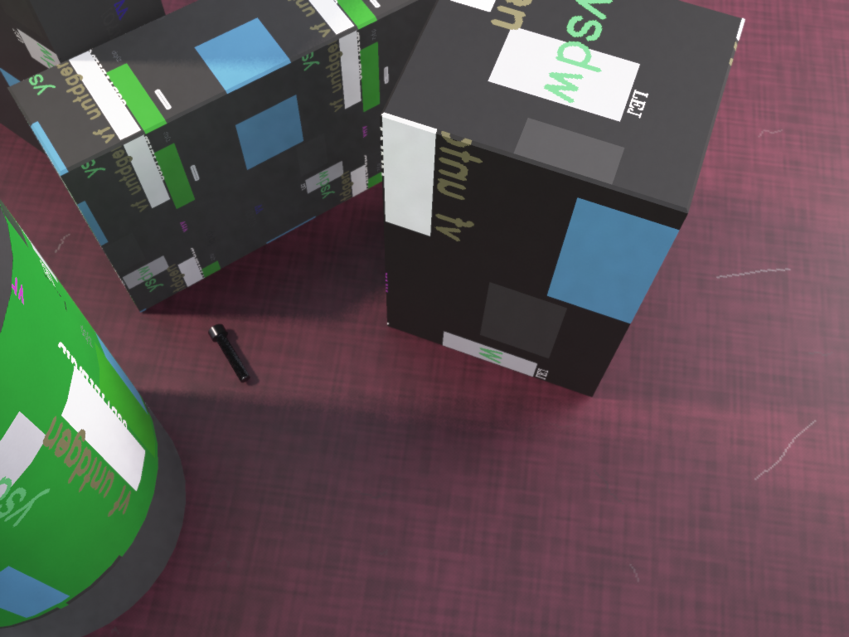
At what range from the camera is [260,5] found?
0.29 meters

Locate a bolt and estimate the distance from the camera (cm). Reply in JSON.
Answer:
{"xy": [228, 351], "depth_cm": 33.2}

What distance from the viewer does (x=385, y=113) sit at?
9.06 inches

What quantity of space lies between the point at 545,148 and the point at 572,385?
123 mm

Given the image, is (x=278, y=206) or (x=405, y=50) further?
(x=278, y=206)

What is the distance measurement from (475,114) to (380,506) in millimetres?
144

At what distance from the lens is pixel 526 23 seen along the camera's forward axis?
0.24 m

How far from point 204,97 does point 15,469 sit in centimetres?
12.9

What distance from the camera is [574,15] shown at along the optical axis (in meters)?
0.24

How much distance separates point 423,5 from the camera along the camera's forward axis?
297 mm

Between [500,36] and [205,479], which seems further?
[205,479]

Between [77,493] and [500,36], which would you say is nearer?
[77,493]

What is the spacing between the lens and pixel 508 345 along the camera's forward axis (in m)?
0.32

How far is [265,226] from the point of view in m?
0.35

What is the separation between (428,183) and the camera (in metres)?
0.25

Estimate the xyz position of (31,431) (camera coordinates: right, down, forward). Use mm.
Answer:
(-81, 23, 190)

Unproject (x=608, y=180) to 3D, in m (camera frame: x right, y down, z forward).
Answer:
(0.044, -0.033, 0.223)

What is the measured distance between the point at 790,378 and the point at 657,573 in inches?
3.53
